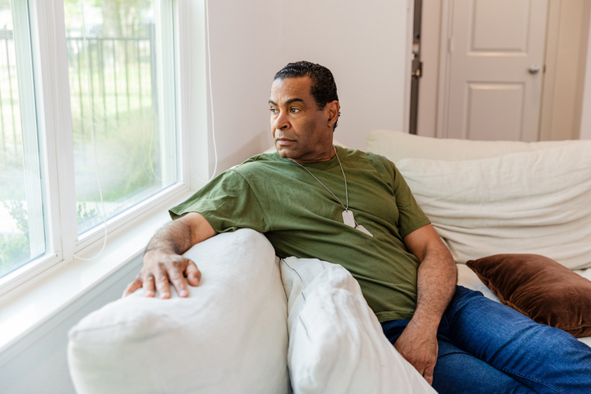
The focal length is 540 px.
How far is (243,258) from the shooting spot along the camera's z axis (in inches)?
42.8

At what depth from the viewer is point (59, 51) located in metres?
1.18

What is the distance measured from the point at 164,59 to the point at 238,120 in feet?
1.45

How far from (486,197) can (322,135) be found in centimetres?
64

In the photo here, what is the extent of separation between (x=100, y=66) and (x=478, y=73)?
3158mm

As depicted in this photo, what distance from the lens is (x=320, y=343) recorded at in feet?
2.67

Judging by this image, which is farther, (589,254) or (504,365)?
(589,254)

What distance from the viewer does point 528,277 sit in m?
1.49

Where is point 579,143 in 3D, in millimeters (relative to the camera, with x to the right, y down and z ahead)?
(981, -183, 1849)

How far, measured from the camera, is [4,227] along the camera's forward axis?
3.61 feet

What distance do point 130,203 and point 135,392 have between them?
1.03m

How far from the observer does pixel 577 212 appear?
176cm

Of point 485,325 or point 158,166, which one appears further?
point 158,166

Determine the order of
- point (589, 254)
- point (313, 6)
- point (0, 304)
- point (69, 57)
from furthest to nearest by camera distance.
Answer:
point (313, 6) → point (589, 254) → point (69, 57) → point (0, 304)

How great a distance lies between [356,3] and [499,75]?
1645 millimetres

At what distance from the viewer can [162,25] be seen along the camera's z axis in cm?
180

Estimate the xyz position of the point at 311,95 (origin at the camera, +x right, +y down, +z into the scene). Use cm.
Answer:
(5, -29, 152)

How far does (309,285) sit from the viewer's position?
3.67 feet

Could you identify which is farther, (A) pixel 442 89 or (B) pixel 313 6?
(A) pixel 442 89

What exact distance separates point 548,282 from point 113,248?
1.16 meters

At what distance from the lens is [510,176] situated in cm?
181

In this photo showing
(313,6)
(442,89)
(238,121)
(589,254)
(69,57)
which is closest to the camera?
(69,57)

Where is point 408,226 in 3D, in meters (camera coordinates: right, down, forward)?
(0.33, 0.09, 1.56)
